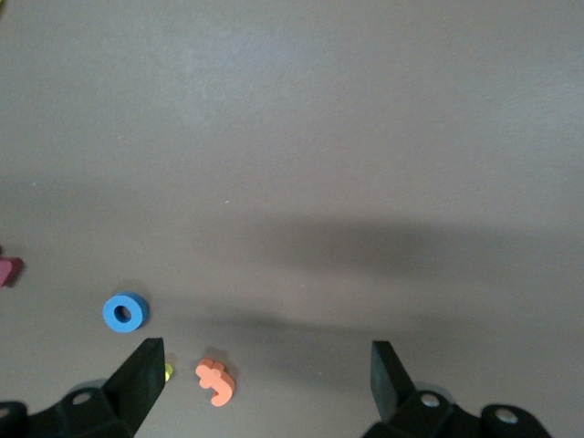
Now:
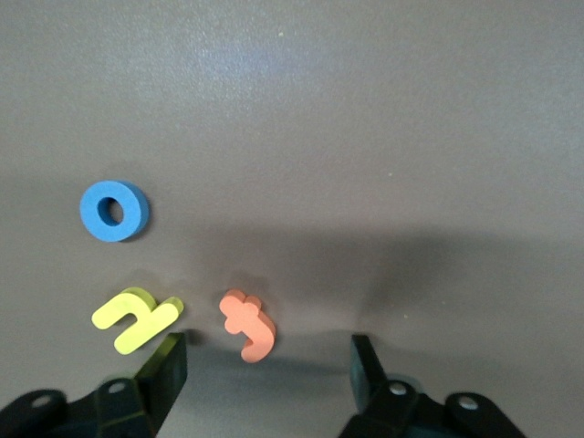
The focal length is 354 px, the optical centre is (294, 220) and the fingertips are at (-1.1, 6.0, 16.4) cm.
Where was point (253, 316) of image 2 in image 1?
[217, 377]
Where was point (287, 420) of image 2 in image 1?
out of view
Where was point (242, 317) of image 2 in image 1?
[210, 377]
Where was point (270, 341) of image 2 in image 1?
[230, 392]
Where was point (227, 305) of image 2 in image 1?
[200, 370]
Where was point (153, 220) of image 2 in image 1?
[151, 315]
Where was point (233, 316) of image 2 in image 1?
[204, 377]
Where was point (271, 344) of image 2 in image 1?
[230, 394]
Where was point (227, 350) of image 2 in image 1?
[202, 398]
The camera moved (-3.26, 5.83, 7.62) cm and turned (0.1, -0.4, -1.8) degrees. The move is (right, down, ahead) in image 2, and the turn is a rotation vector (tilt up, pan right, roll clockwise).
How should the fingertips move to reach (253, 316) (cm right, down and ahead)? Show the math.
Same point in image 1: (217, 377)
Lens distortion: small
Corrected for the turn = (217, 377) rotated by (-0.1, 0.4, 1.8) degrees = (215, 375)
Parallax in y = 375 - 316 = 59 px
Pixels from centre = 375 - 220 = 155 px
Depth = (focal length * move down - pixels from centre * move ahead) / parallax = (354 * 5.83 - 155 * 7.62) / 59 = (2063.82 - 1181.1) / 59 = 882.72 / 59 = 15.0 cm
Right of the camera = (x - centre x) * depth / focal length = (253 - 294) * 15.0 / 354 = -1.7 cm
Down from the camera = (y - centre y) * depth / focal length = (316 - 220) * 15.0 / 354 = 4.1 cm
Offset = (right, down, depth) - fingertips = (-1.7, 4.1, 15.0) - (-1.1, 6.0, 16.4) = (-0.6, -1.9, -1.4) cm
Would closing now pinch that exact spot? no
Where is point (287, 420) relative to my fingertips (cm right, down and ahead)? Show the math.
Same point in image 1: out of view, so can't triangulate
Depth by eye ≈ 16.1 cm
Right of the camera = (x - centre x) * depth / focal length = (287 - 294) * 16.1 / 354 = -0.3 cm
Down from the camera = (y - centre y) * depth / focal length = (420 - 220) * 16.1 / 354 = 9.1 cm
Offset = (right, down, depth) - fingertips = (-0.3, 9.1, 16.1) - (-1.1, 6.0, 16.4) = (0.8, 3.1, -0.3) cm
Would closing now pinch that exact spot? no
